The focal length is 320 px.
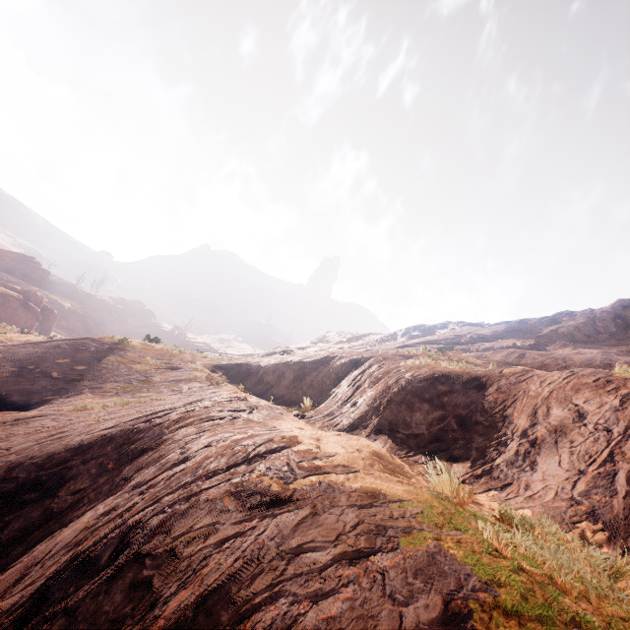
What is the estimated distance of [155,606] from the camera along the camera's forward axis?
2.01 meters

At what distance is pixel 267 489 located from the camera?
2736 mm

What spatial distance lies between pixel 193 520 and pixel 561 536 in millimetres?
3106

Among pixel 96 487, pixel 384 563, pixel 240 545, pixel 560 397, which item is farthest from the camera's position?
pixel 560 397

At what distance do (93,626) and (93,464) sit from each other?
3.40 m

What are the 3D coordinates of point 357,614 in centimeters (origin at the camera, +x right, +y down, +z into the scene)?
(23, 163, 171)

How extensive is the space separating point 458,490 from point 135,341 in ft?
70.4

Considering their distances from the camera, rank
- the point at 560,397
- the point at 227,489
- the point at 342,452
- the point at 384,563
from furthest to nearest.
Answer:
1. the point at 560,397
2. the point at 342,452
3. the point at 227,489
4. the point at 384,563

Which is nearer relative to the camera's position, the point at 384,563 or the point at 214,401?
the point at 384,563

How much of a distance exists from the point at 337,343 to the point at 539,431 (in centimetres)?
4748

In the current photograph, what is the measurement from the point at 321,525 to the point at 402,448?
5013 millimetres

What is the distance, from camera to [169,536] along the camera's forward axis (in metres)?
2.52

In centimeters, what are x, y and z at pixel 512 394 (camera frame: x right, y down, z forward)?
(442, 177, 705)

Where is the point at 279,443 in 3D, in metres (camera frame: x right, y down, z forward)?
(-0.40, 1.44, 3.54)

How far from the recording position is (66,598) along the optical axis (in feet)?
7.82

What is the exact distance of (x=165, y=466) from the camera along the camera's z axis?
379cm

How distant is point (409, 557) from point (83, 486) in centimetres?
467

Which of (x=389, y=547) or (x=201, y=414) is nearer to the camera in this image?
(x=389, y=547)

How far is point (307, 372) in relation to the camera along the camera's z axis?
15781 mm

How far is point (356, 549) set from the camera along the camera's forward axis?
6.95ft

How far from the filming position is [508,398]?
700 centimetres

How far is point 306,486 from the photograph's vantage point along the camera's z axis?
2740mm

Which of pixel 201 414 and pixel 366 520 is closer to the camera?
pixel 366 520
